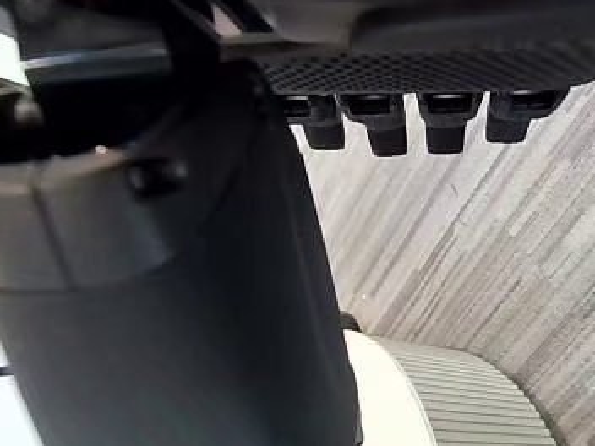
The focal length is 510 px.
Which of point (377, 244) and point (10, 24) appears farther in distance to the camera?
point (377, 244)

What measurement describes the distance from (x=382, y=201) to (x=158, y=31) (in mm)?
1233

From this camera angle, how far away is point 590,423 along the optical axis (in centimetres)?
65.1

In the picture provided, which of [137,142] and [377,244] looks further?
[377,244]

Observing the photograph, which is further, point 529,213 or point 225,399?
point 529,213

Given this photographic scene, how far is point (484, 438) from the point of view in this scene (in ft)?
2.155

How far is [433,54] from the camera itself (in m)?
0.052

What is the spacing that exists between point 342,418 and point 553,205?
79.7 centimetres

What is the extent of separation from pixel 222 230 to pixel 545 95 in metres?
0.060

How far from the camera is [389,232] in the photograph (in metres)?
1.209

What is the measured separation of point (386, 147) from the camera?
0.166 m

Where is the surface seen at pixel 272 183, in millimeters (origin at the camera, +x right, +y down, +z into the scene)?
(-2, -4, 51)

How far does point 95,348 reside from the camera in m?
0.049

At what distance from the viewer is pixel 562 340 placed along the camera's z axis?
0.707 m

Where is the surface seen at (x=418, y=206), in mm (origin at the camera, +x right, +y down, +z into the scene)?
(270, -36, 1109)

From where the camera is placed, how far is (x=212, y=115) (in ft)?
0.154

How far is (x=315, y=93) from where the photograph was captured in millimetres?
68

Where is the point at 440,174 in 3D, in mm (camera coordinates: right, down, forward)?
(303, -102, 1046)

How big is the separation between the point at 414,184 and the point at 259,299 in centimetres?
111.6

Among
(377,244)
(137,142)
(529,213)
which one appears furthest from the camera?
(377,244)

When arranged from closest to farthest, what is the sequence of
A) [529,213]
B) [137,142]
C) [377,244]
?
1. [137,142]
2. [529,213]
3. [377,244]

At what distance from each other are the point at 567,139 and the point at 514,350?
0.353 m
